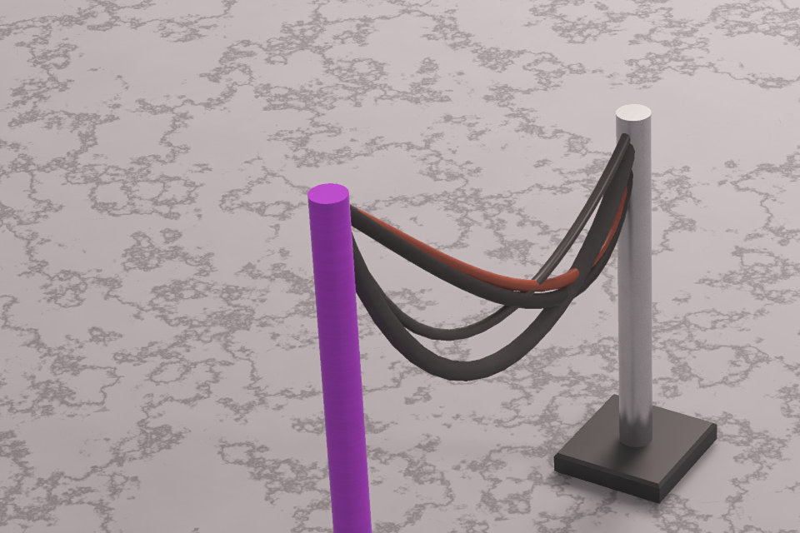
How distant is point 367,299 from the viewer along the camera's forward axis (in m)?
1.418

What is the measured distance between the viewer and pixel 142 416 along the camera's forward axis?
6.031ft

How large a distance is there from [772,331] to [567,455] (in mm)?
215

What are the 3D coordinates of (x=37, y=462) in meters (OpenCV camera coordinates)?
(-0.232, 0.126, 1.799)

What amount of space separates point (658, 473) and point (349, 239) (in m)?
0.425

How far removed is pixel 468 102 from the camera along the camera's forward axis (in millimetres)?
2194

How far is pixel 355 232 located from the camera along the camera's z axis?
203.0 cm

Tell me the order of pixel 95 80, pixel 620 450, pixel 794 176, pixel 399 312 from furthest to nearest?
pixel 95 80
pixel 794 176
pixel 620 450
pixel 399 312

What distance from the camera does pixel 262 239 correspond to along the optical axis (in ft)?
6.654

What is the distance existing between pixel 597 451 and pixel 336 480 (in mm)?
347

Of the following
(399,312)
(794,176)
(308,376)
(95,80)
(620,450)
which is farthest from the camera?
(95,80)

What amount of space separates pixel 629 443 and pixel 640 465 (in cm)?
2.1

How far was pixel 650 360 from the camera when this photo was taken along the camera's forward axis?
1.727 metres

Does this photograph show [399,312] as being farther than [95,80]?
No

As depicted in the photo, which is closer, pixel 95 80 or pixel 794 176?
pixel 794 176

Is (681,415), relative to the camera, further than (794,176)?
No

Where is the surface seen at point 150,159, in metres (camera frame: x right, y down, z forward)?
(-0.190, -0.082, 2.140)

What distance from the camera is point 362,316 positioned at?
193.1cm

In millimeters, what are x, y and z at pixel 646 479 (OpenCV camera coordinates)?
(151, 131, 1725)

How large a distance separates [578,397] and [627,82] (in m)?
0.448

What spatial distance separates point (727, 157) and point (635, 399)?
1.341 ft

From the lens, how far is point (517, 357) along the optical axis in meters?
1.576

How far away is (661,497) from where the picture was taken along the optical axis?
5.657 ft
